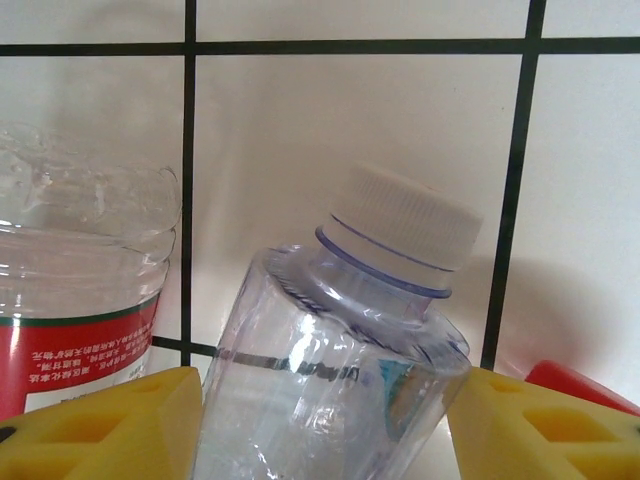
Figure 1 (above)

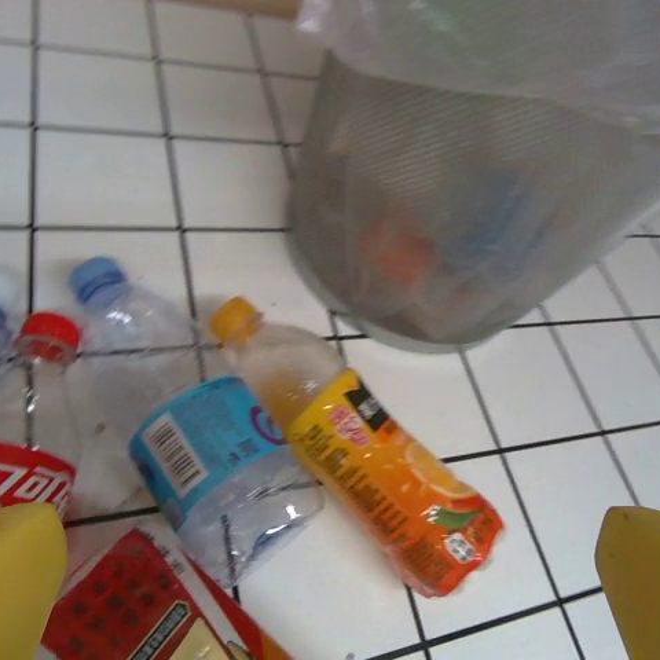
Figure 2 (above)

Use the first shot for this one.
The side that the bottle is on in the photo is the left.
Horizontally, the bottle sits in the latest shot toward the right.
